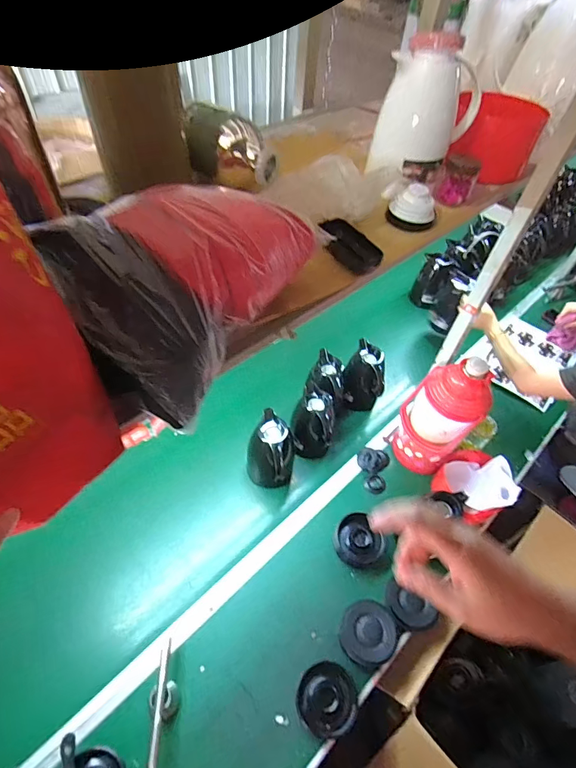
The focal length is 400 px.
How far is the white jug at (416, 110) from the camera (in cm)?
64.7
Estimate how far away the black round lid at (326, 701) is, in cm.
81.8
